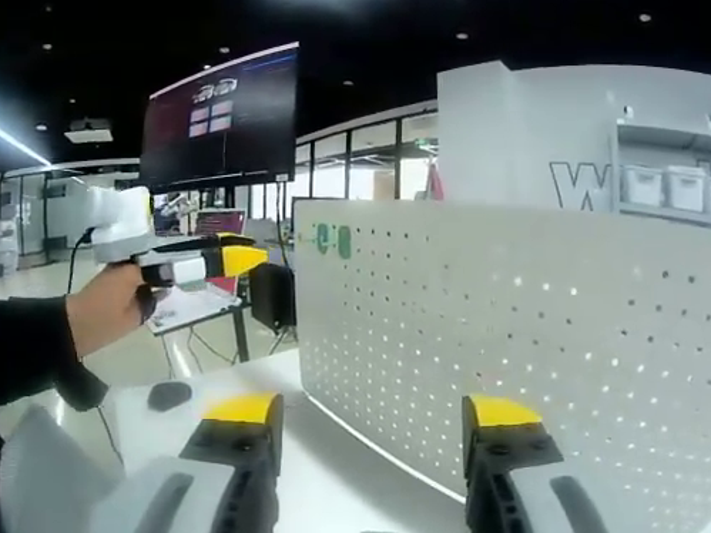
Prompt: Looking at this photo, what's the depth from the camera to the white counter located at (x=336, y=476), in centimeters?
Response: Somewhere near 35.2 cm.

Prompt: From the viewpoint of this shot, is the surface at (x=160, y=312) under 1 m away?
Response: Yes

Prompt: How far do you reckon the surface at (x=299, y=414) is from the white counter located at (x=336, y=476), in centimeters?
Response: Roughly 16.4 cm in a straight line.

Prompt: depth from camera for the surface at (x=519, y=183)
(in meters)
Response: That's 2.297 m.

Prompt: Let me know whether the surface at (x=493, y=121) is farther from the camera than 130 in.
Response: No

